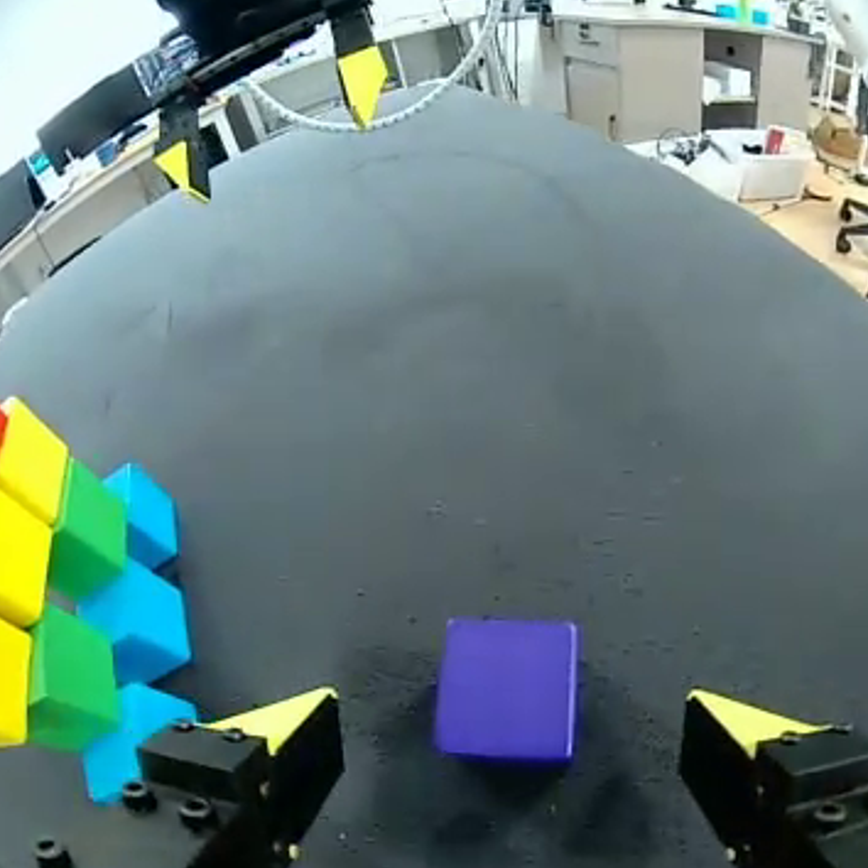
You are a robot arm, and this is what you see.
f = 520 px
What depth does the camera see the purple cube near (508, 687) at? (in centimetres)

10.4 cm

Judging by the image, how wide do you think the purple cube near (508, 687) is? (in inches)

1.2 in

